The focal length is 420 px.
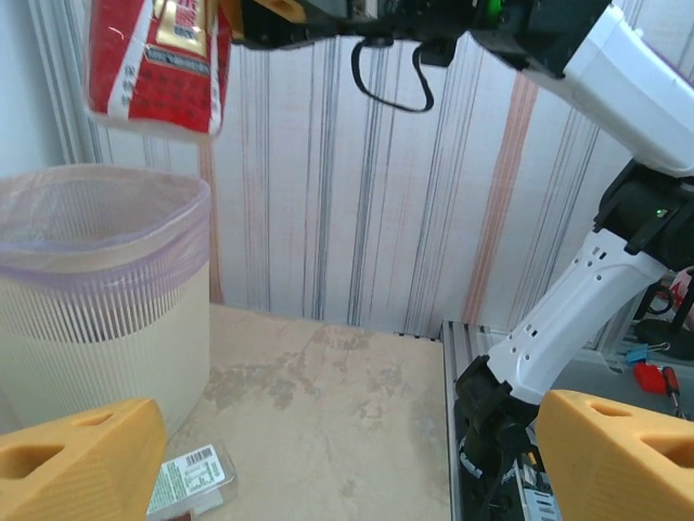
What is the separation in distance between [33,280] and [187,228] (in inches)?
5.70

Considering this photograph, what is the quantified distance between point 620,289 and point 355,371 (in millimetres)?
409

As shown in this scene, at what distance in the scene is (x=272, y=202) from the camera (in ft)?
2.585

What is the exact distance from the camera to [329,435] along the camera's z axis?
0.572m

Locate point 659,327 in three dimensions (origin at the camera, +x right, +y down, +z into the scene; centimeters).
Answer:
(61.9, 13.5, 81.5)

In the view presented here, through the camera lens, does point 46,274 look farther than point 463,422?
No

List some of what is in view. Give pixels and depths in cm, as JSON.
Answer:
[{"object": "bin", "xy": [103, 304], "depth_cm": 38.5}]

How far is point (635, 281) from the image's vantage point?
394mm

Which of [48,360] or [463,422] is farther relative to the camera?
[463,422]

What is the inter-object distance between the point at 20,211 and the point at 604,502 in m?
0.611

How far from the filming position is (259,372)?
0.669 meters

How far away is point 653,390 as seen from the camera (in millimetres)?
685

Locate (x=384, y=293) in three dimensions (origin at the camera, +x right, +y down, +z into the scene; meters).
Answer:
(0.082, 0.070, 0.830)

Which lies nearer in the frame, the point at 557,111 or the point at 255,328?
the point at 557,111

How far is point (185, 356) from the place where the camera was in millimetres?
510

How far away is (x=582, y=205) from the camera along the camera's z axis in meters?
0.693

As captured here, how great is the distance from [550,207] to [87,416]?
2.448 feet

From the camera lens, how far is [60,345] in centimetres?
40.7
